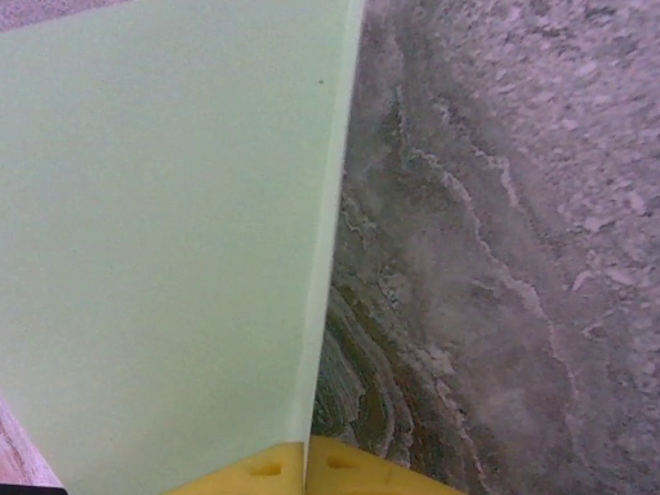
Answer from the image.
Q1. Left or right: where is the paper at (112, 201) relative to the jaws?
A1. Left.

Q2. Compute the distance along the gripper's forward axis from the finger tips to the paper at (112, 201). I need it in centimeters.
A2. 2.0 centimetres.

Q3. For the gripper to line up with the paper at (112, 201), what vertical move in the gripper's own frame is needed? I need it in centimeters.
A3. Up 4.4 centimetres.

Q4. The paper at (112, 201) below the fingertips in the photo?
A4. No.

